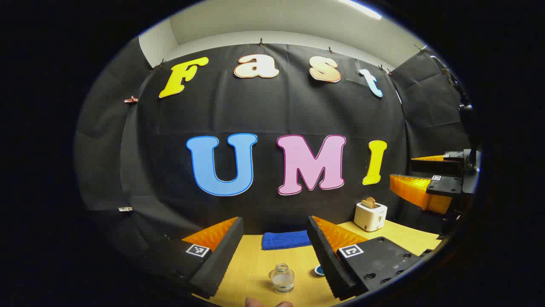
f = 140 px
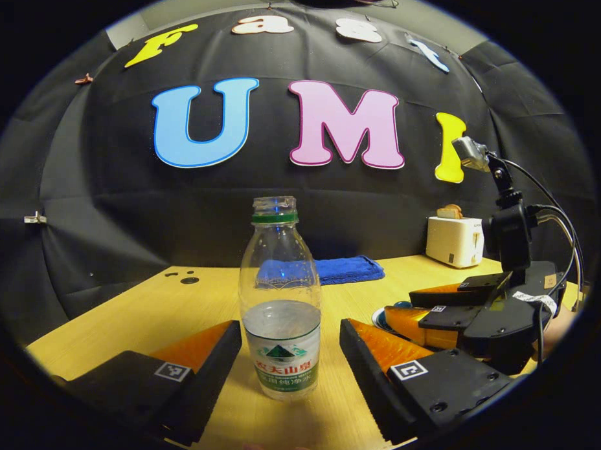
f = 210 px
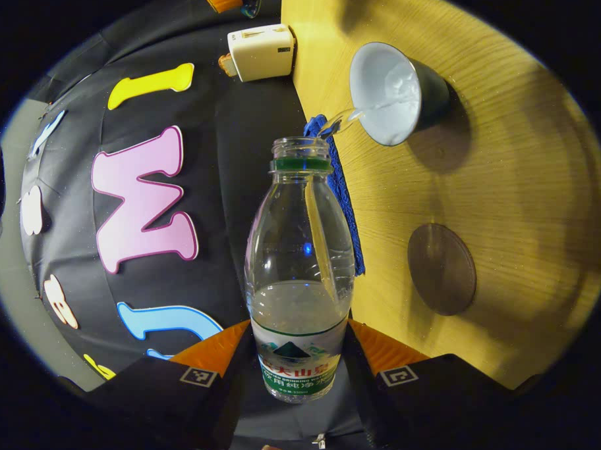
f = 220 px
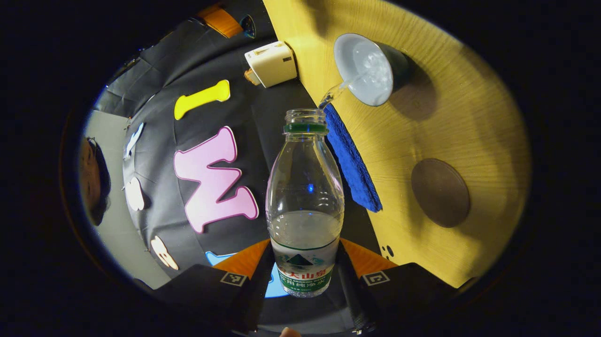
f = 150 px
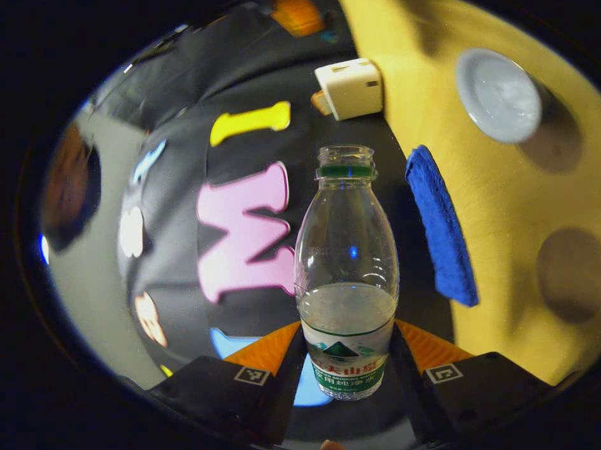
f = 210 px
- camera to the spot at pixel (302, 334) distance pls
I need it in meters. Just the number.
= 0.121
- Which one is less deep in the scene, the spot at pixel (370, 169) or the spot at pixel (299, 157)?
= spot at pixel (370, 169)
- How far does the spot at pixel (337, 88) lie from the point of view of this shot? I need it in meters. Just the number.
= 0.379
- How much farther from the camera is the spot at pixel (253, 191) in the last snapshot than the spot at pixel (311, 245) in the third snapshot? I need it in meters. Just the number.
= 0.388
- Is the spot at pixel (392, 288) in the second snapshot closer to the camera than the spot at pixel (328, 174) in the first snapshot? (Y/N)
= Y
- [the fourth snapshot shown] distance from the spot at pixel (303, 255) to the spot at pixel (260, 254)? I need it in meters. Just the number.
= 0.040
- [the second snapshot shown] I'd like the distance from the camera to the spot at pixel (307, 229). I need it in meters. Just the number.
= 0.565
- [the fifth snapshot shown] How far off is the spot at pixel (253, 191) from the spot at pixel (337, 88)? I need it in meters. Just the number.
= 0.354
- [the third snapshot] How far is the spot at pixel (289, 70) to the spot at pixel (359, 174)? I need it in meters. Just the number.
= 0.428
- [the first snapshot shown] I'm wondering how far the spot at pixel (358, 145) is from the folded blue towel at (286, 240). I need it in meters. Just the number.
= 0.666
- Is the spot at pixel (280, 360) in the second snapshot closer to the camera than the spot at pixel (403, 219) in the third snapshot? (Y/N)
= Y
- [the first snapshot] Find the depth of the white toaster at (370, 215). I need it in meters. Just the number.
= 0.519
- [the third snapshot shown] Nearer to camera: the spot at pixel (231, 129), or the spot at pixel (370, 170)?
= spot at pixel (370, 170)
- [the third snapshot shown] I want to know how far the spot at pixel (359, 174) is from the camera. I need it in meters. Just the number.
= 0.283
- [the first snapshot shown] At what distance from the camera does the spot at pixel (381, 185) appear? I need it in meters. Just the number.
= 0.650
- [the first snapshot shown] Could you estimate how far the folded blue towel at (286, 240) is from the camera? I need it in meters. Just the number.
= 0.560
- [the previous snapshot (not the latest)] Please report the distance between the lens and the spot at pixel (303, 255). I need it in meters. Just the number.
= 0.095
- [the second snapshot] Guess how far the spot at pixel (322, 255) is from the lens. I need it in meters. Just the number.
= 0.601
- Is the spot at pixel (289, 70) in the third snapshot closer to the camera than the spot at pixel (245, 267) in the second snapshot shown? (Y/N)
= N
